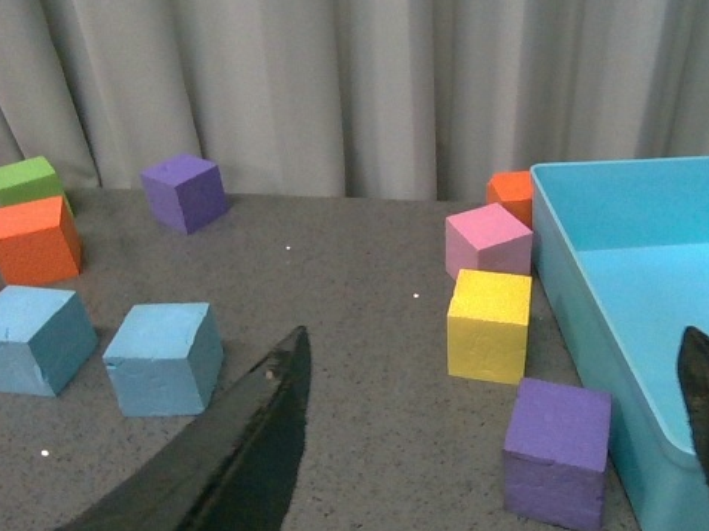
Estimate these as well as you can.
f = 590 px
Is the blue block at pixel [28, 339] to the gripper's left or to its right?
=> Left.
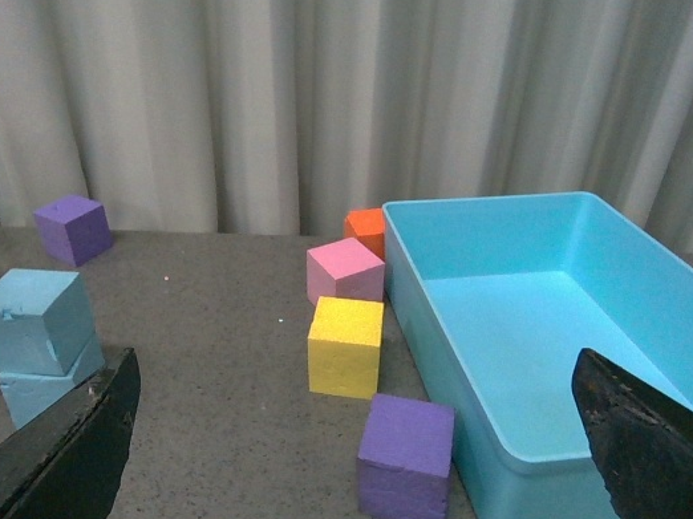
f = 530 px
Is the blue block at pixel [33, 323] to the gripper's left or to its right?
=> Left.
